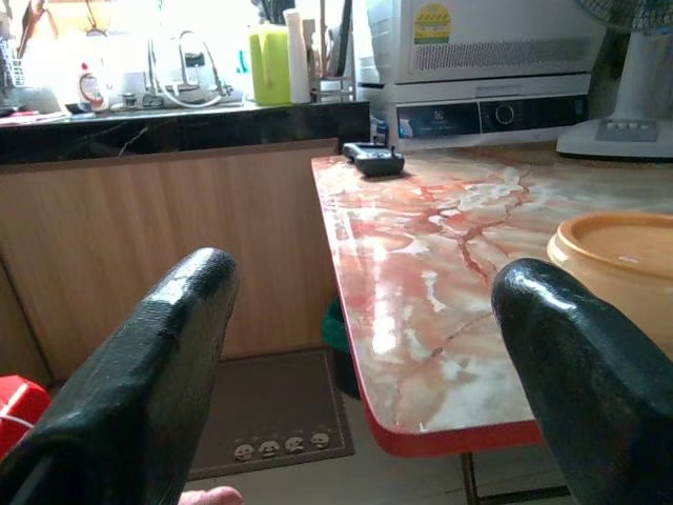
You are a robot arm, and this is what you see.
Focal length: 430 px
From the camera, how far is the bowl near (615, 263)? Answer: about 25.0 centimetres
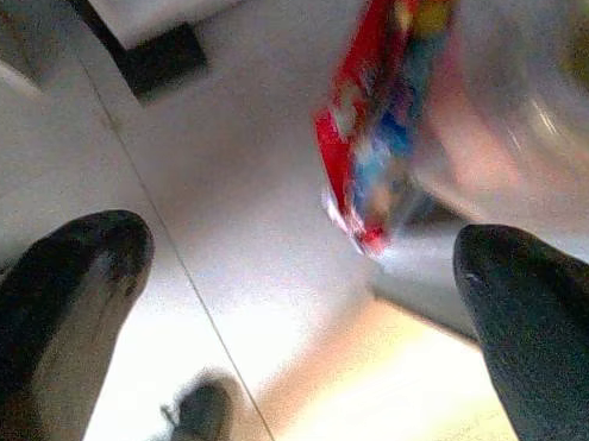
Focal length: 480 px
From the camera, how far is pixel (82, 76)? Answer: about 63.1 centimetres
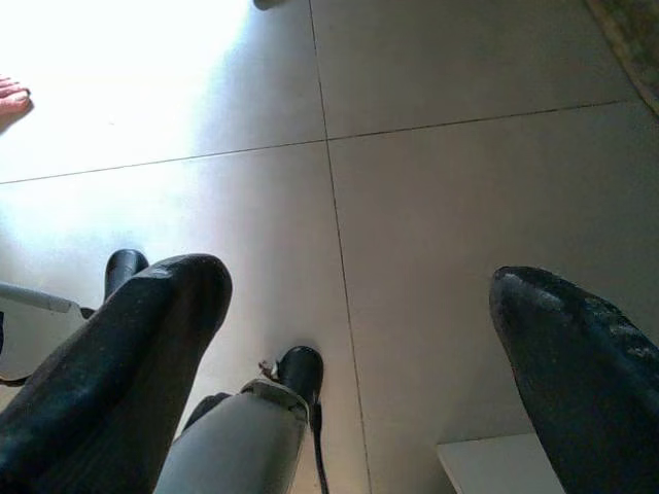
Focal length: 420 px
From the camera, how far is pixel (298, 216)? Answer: about 66.9 centimetres
